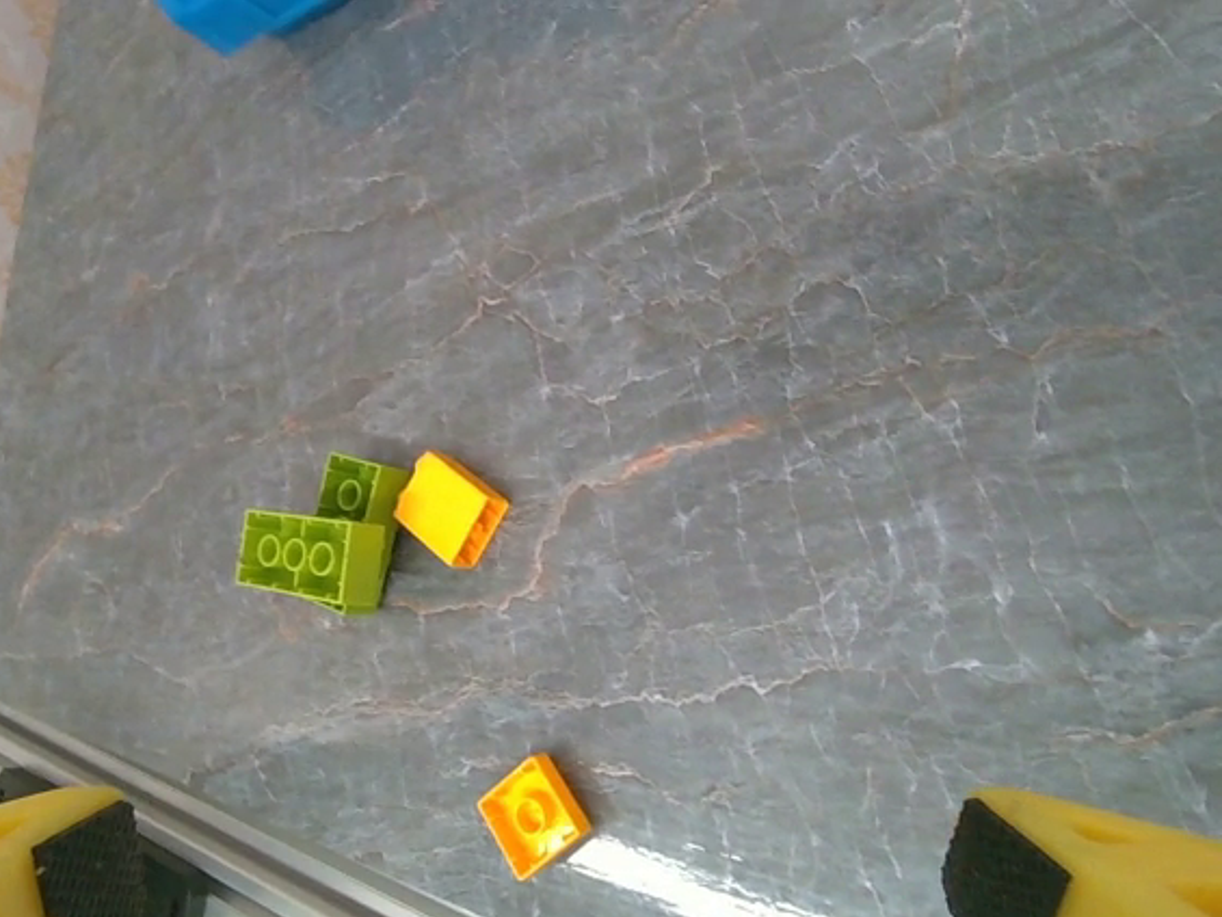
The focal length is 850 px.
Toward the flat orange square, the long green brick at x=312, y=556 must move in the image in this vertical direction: down.
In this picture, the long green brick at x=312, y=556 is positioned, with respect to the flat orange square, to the left.
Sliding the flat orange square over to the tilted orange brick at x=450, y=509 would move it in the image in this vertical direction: up.
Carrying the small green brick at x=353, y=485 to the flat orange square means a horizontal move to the right in the frame.
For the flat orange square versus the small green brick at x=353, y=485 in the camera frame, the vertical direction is down.
